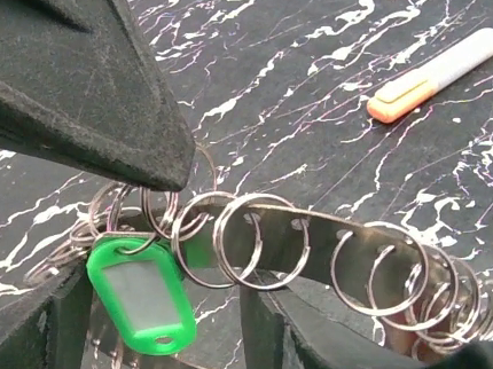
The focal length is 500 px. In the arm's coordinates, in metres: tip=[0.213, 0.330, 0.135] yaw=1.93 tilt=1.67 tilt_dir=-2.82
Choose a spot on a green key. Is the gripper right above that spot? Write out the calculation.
Green key: pixel (135, 279)
Spot straight below the gripper: (162, 273)
Gap right in the image ≈ 0.001 m
Gap up in the image ≈ -0.020 m
Image right, in the arm's axes = (cos(yaw), sin(yaw)) = (cos(1.93), sin(1.93)) = (-0.352, 0.936)
Image up, in the arm's axes = (-sin(yaw), cos(yaw)) = (-0.936, -0.352)
Move = gap right × image right + gap up × image up = 0.001 × (-0.352, 0.936) + (-0.020) × (-0.936, -0.352) = (0.018, 0.008) m
Goal = tip + move = (0.213, 0.330) + (0.018, 0.008) = (0.231, 0.338) m
Distance to move = √(0.018² + 0.008²) = 0.01970 m
Lined up (within 0.02 m)? 0.01970 < 0.02, so yes
